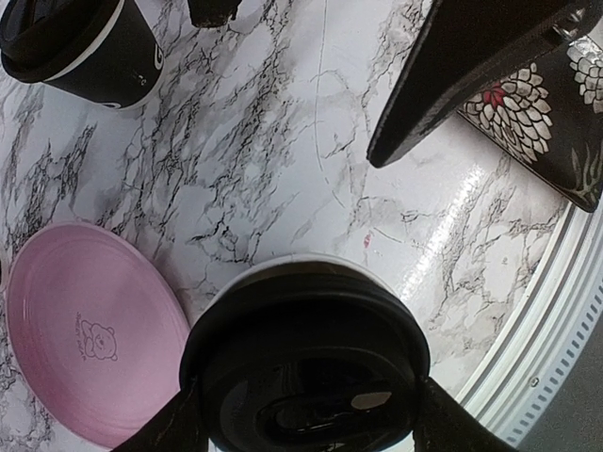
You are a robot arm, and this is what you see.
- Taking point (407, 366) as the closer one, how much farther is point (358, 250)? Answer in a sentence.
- From the viewpoint, point (358, 250) is farther than point (407, 366) by approximately 14 cm.
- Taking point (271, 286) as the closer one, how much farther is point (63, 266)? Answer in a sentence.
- From the viewpoint, point (63, 266) is farther than point (271, 286) by approximately 13 cm.
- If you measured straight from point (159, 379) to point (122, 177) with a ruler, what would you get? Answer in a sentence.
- From point (159, 379) to point (122, 177) it is 16 cm.
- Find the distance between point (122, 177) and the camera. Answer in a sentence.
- Point (122, 177) has a depth from the camera of 22 cm.
